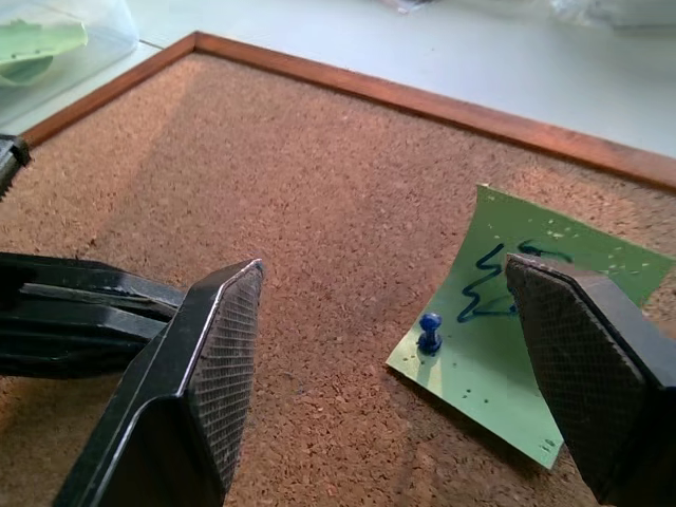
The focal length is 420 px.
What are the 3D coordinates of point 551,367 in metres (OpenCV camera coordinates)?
(0.044, 0.023, 0.082)

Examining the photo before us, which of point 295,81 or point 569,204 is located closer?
point 569,204

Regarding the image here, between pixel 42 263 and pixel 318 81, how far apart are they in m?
0.172

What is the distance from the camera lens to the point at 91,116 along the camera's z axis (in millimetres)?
247

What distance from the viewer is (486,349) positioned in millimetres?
129

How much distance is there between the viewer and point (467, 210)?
16.7 cm

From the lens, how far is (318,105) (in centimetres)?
22.7

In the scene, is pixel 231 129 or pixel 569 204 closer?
pixel 569 204

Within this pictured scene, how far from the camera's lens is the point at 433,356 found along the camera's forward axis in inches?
5.12

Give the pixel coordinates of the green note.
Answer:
(507, 338)

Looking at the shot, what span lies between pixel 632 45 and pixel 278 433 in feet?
0.930

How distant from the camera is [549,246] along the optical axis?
0.412 feet

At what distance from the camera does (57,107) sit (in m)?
0.282

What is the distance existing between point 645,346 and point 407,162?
140 mm

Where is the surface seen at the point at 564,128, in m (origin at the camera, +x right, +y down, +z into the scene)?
(0.106, -0.057, 0.188)

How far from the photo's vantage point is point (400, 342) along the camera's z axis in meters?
0.134

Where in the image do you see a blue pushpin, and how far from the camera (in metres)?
[429, 331], 0.129 metres

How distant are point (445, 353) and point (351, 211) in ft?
0.234
